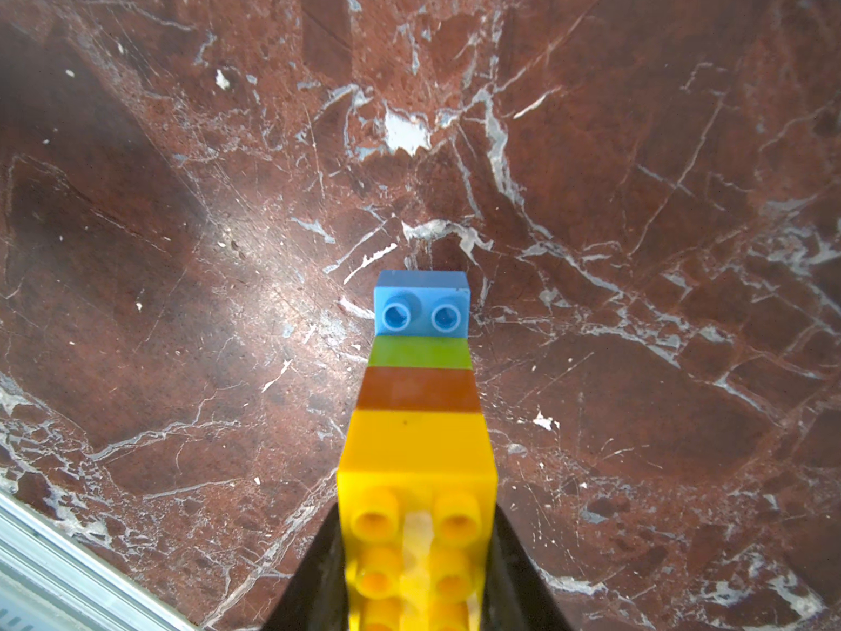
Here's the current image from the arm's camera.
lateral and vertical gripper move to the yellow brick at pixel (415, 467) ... right: 0.0 inches, then up: 1.1 inches
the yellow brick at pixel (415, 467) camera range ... 3.0 inches
